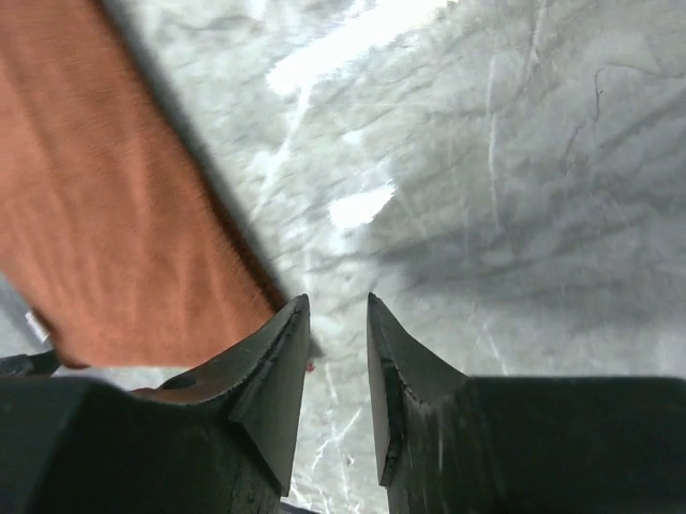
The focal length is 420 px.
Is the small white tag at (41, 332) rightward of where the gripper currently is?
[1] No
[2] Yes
1

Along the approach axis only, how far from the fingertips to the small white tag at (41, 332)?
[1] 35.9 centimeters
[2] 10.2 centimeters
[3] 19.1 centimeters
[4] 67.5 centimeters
2

